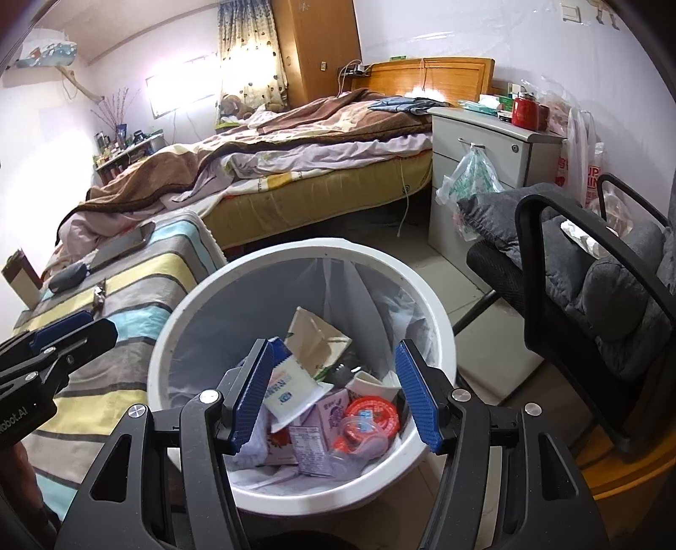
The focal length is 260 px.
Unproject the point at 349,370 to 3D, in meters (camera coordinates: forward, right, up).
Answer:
(0.250, 0.018, -0.090)

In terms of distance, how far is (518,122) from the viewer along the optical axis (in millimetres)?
455

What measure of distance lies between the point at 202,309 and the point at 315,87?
7.158 ft

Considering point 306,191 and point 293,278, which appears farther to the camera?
point 306,191

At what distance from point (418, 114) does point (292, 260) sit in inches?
34.70

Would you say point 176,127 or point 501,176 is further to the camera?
point 176,127

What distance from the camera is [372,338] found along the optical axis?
277 millimetres

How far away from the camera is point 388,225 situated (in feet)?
3.72

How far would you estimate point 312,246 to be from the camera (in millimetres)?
259

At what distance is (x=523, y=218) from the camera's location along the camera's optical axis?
0.764ft

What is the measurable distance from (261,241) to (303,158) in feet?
1.07

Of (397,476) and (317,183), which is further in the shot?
(317,183)

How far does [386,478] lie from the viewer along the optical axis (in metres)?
0.10

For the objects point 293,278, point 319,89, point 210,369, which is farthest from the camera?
point 319,89

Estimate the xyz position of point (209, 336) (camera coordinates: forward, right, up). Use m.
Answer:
(0.237, -0.121, -0.056)

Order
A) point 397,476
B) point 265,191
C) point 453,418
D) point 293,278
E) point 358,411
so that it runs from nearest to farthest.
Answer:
point 453,418
point 397,476
point 358,411
point 293,278
point 265,191

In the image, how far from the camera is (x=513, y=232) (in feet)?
1.12

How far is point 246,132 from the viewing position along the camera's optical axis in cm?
142.3

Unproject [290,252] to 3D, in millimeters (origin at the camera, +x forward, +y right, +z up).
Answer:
(262, -42, 28)

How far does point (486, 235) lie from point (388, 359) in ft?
0.94

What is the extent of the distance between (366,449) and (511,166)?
27.59 inches

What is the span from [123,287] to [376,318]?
0.32 meters

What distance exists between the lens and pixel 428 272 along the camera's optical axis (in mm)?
930
